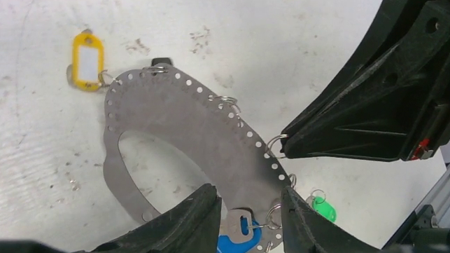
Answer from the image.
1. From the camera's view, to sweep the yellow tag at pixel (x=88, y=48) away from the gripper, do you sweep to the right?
No
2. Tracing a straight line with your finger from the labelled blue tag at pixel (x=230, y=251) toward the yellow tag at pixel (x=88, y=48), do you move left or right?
Left
